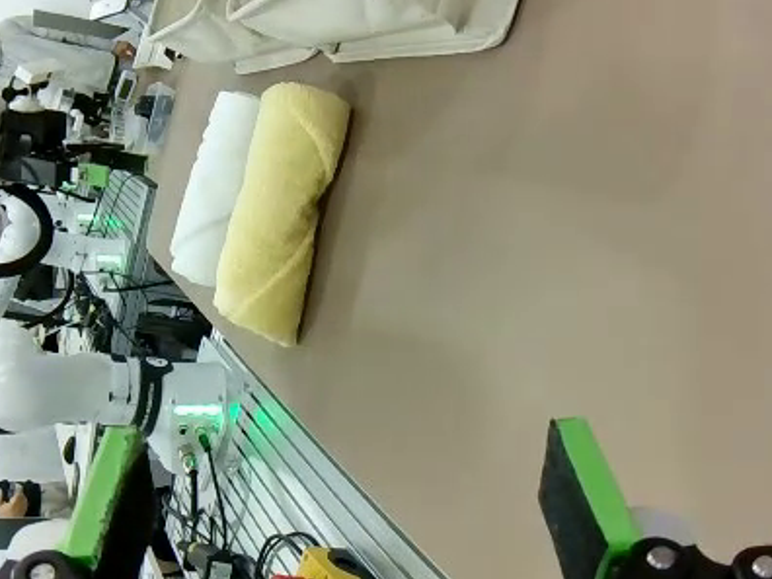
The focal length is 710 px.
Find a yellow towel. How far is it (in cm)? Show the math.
Pixel: (301, 127)
Edges: (250, 328), (309, 86)
Size in pixels = sqrt((309 - 250)**2 + (328 - 86)**2) = 249 px
Real size ~ 21.0 cm
Distance from the camera = focal length * real size / size in pixels = 710 * 21.0 / 249 = 59.9 cm
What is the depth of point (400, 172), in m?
0.528
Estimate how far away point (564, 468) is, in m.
0.126
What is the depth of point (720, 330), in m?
0.281
